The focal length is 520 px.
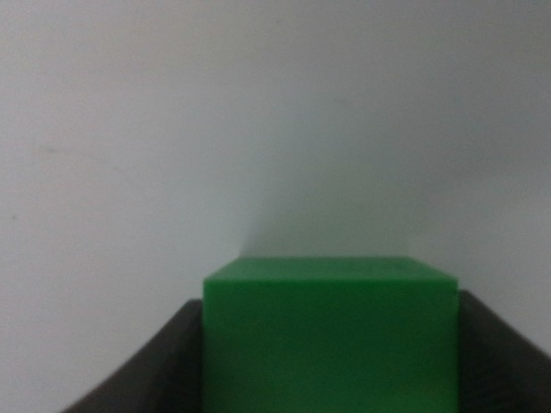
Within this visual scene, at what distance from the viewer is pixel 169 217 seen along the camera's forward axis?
6.43 inches

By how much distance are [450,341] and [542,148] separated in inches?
3.21

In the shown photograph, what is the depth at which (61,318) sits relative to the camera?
0.165m

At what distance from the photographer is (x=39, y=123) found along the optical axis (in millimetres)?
167

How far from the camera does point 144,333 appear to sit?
0.163 meters

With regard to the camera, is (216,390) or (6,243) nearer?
(216,390)

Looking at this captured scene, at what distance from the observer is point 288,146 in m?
0.161

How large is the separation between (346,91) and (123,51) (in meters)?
0.070

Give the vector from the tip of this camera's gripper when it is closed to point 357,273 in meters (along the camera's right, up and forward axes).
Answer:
(0.006, 0.013, 0.002)

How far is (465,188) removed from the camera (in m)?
0.157

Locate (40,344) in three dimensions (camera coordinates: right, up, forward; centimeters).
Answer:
(-7.2, -4.2, 16.6)

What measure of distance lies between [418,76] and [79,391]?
0.142 m

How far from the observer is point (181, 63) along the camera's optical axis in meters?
0.164

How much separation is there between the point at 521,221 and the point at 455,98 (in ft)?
0.142

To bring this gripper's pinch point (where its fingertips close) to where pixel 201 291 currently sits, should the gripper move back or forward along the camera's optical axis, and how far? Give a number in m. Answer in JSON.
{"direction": "forward", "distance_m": 0.043}

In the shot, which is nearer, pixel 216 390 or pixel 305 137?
pixel 216 390

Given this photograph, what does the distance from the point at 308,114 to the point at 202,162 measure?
36mm

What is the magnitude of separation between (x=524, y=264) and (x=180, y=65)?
122mm

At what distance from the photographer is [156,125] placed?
164mm

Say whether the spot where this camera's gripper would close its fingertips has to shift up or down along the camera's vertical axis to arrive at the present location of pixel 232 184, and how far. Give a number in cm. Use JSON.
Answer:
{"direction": "up", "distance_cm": 3.6}

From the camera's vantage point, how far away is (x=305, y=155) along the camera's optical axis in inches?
6.32

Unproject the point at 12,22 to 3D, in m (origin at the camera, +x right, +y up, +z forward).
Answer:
(-0.081, 0.057, 0.168)

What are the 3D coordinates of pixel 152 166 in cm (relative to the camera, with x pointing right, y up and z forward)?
(-3.8, 1.2, 16.4)

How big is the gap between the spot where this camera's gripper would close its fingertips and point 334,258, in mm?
40
